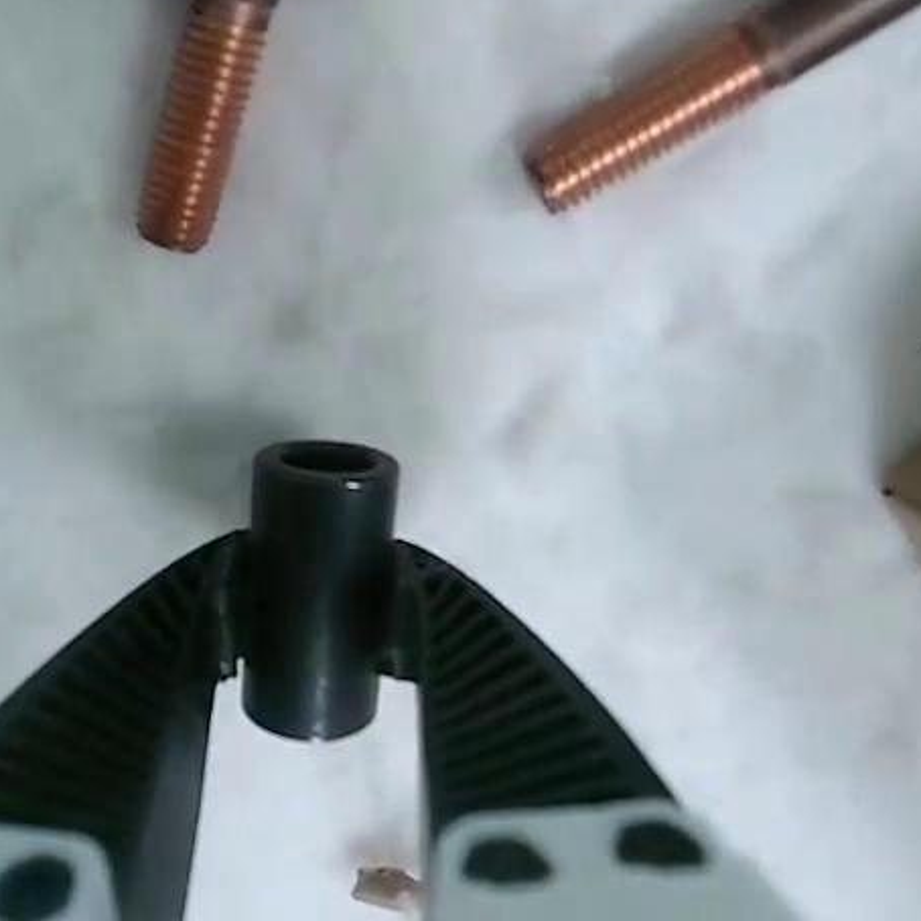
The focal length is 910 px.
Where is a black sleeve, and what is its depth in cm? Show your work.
Position in the image: (321, 485)
Edge pixels: (308, 740), (330, 440)
Size in pixels = √((330 − 308)² + (740 − 440)²) = 301 px
Physical size ≈ 4.1 cm
Depth = focal length × physical size / size in pixels = 910 × 4.1 / 301 = 12.4 cm
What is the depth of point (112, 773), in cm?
8.9
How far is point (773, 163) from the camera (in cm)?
12.3
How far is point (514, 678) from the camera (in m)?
0.103
